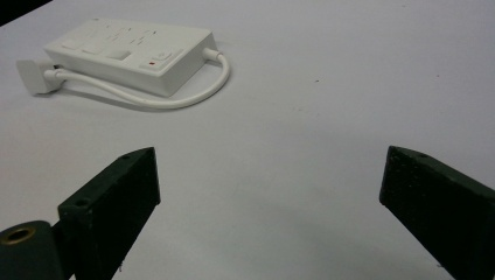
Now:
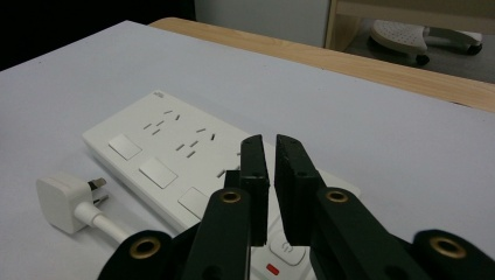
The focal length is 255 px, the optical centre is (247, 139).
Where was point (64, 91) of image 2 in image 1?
[28, 40]
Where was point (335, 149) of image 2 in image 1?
[217, 28]
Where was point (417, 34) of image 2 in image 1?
out of view
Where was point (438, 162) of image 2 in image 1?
[279, 20]
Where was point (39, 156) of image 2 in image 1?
[17, 73]
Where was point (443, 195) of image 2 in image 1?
[275, 33]
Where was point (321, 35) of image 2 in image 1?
out of view
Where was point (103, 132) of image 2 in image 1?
[58, 42]
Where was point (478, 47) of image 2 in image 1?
out of view
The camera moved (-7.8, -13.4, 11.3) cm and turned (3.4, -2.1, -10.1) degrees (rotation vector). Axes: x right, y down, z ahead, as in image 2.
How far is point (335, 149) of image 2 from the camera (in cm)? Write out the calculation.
Same point in image 1: (217, 28)
Lens distortion: small
Without the rotation = (217, 28) rotated by (-3.4, 2.1, 10.1) degrees = (245, 43)
Disparity in y = 43 - 149 = -106 px
Pixels from centre = 43 - 139 = -96 px
Depth = (focal length * move down - pixels from centre * move ahead) / disparity = (255 * (-13.4) - (-96) * 11.3) / (-106) = (-3417 - (-1084.8)) / (-106) = -2332.2 / (-106) = 22.0 cm
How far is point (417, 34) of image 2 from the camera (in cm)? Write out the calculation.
Same point in image 1: out of view, so can't triangulate
Depth by eye ~ 147.6 cm
